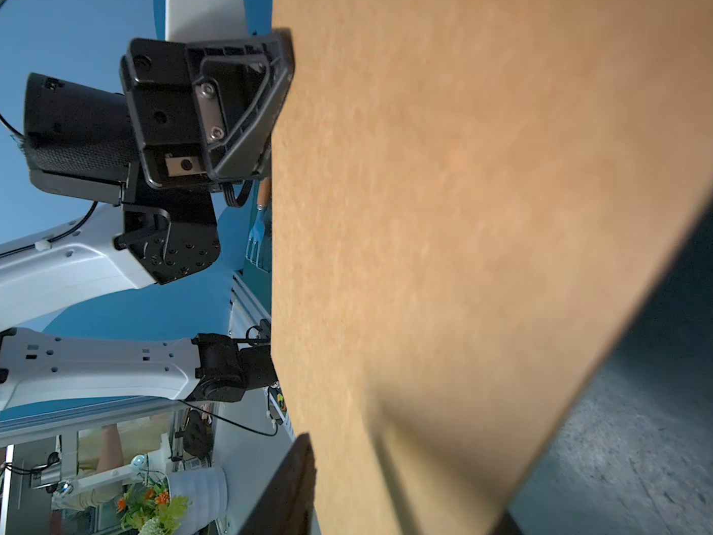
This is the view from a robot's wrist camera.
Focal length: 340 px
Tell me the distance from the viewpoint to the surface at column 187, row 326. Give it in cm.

Somewhere near 82.2cm.

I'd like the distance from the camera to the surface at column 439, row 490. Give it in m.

The surface at column 439, row 490 sits about 0.080m away.

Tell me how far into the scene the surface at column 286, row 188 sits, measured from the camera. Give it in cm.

Roughly 17.4cm.

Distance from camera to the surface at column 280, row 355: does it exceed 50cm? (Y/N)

N.

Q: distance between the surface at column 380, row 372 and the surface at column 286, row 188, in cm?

It's about 10.9cm.

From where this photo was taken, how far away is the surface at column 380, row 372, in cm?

Roughly 9.8cm.

